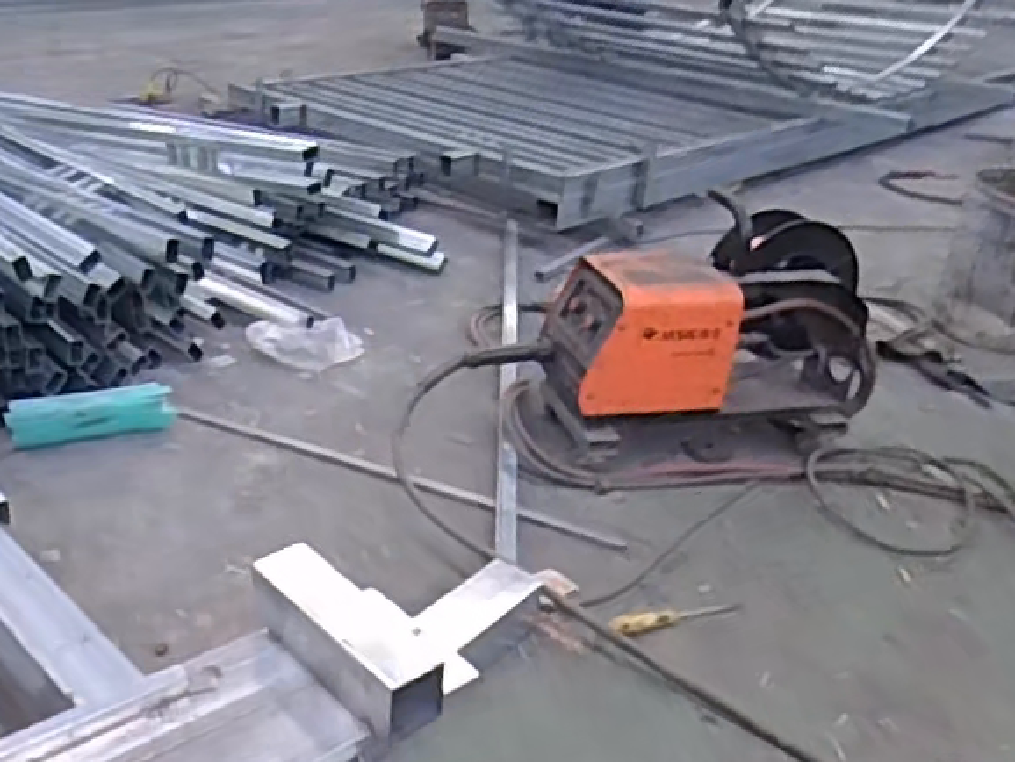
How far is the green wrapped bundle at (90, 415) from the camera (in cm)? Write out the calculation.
Edge pixels: (5, 426), (172, 403)
Physical size: about 28.1 cm
Size in the image = sqrt((172 - 5)^2 + (426 - 403)^2) = 169 px
Focal length: about 1040 px
Depth = focal length * physical size / size in the image = 1040 * 28.1 / 169 = 172.9 cm
